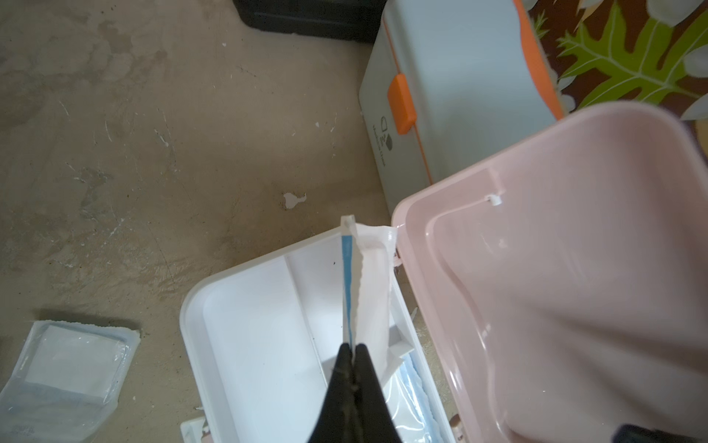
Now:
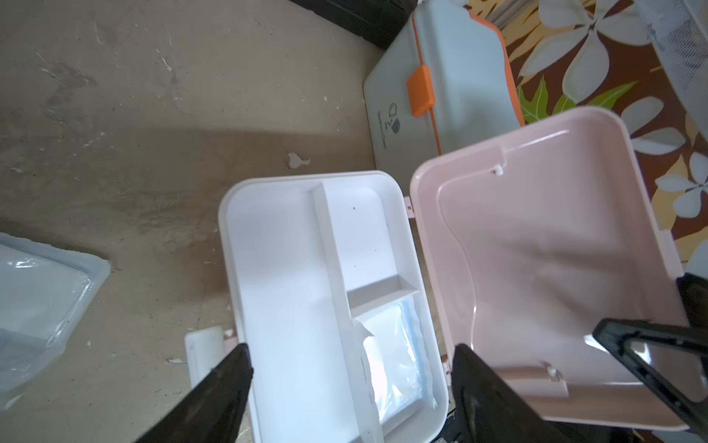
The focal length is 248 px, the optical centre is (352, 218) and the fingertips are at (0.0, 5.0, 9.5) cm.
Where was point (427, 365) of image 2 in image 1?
[436, 427]
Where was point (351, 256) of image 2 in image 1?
[337, 315]
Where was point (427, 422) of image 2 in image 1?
out of view
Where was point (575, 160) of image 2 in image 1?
[603, 173]
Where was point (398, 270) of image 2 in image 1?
[394, 320]
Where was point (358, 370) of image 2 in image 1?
out of view
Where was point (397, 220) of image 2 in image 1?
[382, 268]
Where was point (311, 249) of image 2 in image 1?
[294, 316]
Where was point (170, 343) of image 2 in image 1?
[195, 393]
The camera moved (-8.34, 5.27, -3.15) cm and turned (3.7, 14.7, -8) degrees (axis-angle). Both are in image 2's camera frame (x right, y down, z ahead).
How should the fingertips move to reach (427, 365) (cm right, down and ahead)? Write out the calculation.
In image 1: (436, 427)
Lens distortion: small
Corrected for the turn = (436, 427) rotated by (-3.7, -14.7, 8) degrees = (341, 453)
Shift in y = 453 - 365 = 88 px
Pixels from centre = 453 - 218 = 235 px
Depth = (focal length * move down - pixels from centre * move ahead) / shift = (248 * 5.27 - 235 * (-3.15)) / 88 = (1306.96 - (-740.25)) / 88 = 2047.21 / 88 = 23.3 cm
Right of the camera: about 7.1 cm
Down from the camera: about 12.9 cm
Offset = (right, down, depth) - fingertips = (7.1, 12.9, 23.3) - (0.0, 5.0, 9.5) = (7.1, 7.9, 13.8) cm
Between the fingers? no
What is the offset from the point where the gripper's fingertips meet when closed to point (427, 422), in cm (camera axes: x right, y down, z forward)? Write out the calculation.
In image 1: out of view, so can't triangulate
Depth by eye: about 21.2 cm
Right of the camera: about 6.4 cm
Down from the camera: about 16.3 cm
Offset = (right, down, depth) - fingertips = (6.4, 16.3, 21.2) - (0.0, 5.0, 9.5) = (6.4, 11.3, 11.7) cm
Between the fingers? no
